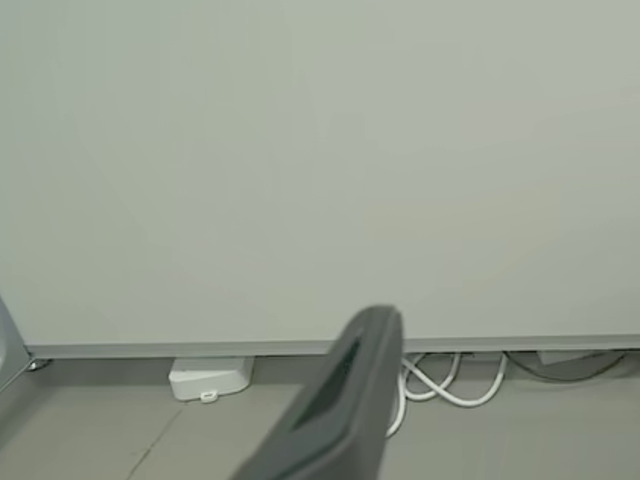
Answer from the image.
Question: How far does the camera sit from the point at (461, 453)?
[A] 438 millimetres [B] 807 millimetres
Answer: B

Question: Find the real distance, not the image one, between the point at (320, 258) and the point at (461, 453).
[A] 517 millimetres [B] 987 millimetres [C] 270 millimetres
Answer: C

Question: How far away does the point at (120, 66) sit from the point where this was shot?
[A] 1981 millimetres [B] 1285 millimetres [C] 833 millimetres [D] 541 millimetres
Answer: C

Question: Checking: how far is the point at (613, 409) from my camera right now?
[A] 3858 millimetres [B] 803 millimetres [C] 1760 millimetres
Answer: B

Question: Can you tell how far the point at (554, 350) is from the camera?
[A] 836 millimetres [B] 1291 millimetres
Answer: A

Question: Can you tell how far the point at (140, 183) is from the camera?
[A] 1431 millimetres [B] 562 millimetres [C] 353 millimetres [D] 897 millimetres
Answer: D

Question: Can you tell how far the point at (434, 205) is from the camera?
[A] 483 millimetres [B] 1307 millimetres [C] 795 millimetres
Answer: C

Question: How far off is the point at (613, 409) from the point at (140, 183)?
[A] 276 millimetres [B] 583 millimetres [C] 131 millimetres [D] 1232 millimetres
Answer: B

